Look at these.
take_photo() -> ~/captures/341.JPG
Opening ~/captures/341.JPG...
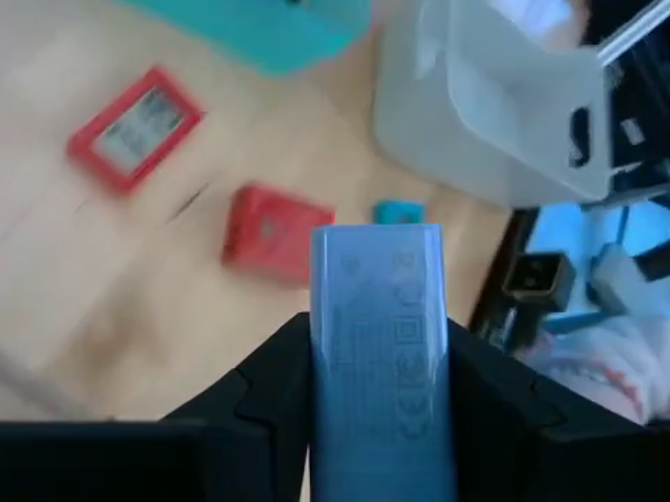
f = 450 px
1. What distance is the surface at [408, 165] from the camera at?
13.5 inches.
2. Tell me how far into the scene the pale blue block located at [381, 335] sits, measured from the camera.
3.3 inches.
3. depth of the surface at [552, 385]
2.8 inches.
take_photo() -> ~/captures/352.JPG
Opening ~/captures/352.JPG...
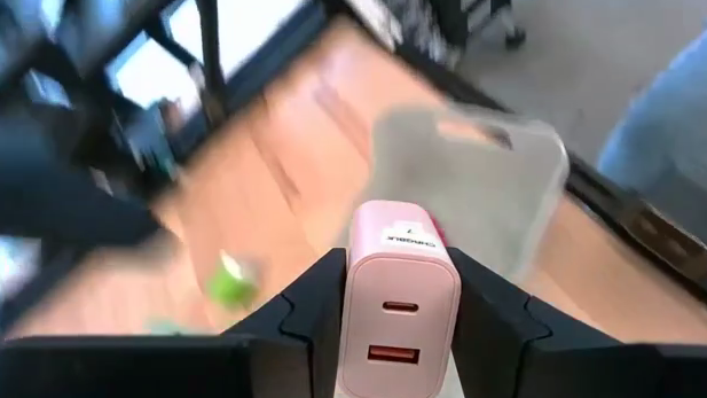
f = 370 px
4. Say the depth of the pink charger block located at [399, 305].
3.4 inches.
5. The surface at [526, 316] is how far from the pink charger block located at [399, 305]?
1.1 inches.
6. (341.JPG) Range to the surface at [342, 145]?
12.5 inches.
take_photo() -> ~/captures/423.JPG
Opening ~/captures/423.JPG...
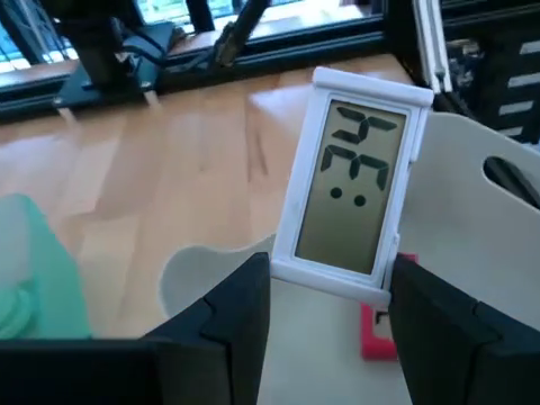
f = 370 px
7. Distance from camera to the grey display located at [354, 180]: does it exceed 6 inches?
No.
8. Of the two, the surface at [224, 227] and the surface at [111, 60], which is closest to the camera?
The surface at [224, 227].
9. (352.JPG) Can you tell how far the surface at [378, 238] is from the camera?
3.6 inches.
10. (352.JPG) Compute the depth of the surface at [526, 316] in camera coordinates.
2.6 inches.
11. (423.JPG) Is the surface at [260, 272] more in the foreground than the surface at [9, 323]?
Yes.
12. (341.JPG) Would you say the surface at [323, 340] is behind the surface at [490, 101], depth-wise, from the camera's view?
No.
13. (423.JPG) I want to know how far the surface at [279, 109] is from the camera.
15.7 inches.
